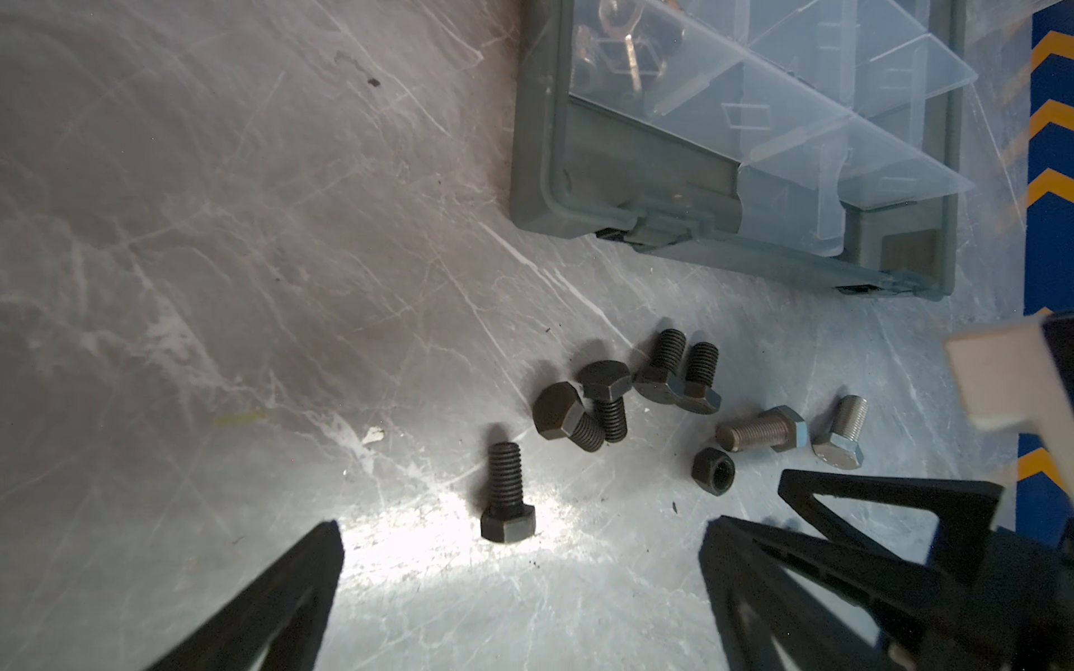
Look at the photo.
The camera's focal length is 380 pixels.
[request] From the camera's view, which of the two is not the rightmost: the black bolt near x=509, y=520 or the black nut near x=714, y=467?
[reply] The black bolt.
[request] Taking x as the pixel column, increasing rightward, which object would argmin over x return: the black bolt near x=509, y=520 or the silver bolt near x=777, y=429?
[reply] The black bolt.
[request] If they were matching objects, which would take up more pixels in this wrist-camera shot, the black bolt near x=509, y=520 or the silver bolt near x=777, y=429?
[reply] The black bolt.
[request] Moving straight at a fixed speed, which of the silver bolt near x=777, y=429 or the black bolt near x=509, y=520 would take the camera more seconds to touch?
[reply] The silver bolt.
